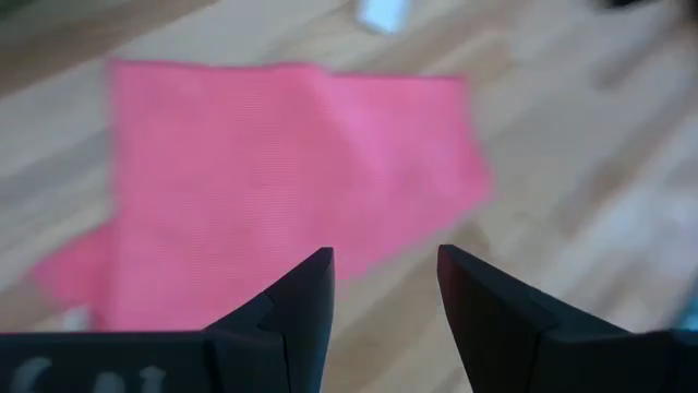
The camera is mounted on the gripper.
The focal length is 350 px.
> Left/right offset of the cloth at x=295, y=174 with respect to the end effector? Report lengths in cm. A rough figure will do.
6cm left to line up with the cloth.
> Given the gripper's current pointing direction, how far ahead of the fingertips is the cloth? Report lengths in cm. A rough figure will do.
About 17cm, forward only.
